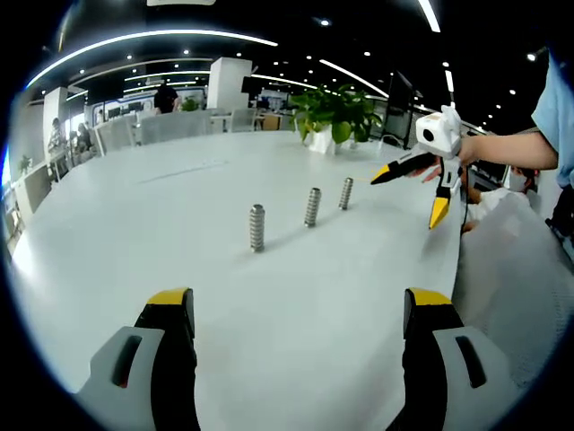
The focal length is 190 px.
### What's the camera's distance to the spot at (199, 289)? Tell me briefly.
About 0.16 m from the camera.

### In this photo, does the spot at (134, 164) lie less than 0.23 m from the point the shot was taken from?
No

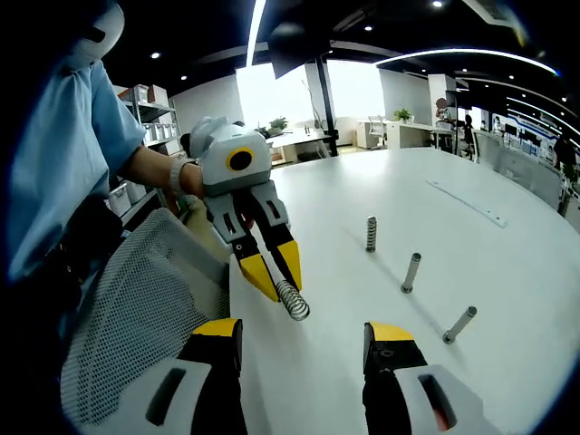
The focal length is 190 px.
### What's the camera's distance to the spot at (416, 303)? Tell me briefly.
About 0.19 m from the camera.

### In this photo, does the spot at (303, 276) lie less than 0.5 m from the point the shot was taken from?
Yes

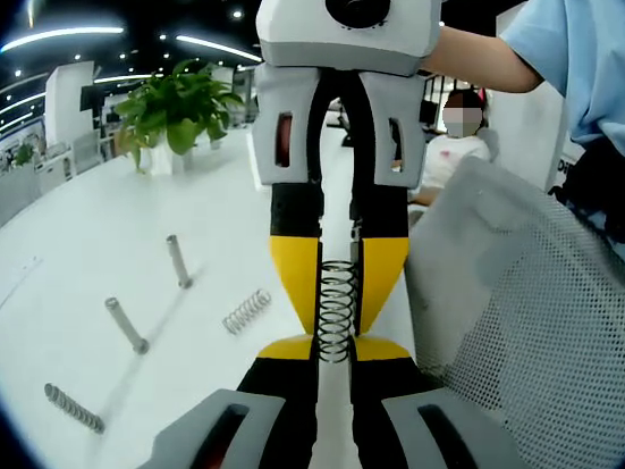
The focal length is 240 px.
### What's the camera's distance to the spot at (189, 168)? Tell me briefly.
About 0.60 m from the camera.

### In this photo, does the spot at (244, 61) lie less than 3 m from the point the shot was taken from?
No

